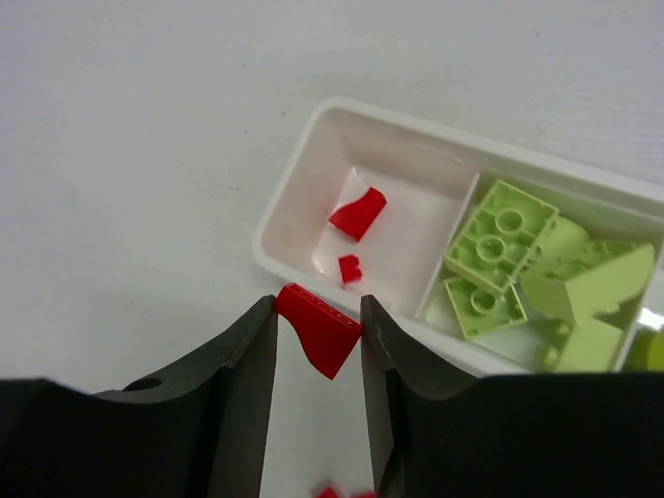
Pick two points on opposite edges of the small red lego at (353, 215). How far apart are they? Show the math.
Physical size ≈ 3.2 cm
Opposite edges: (342, 231), (374, 189)
Size in the image = sqrt((374 - 342)^2 + (231 - 189)^2) = 53 px
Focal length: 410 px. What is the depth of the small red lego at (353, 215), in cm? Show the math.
Depth = focal length * physical size / size in the image = 410 * 3.2 / 53 = 24.8 cm
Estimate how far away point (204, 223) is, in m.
0.297
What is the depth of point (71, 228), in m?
0.334
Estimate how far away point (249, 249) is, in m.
0.283
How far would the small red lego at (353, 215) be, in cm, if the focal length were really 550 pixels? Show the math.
Depth = focal length * physical size / size in the image = 550 * 3.2 / 53 = 33.2 cm
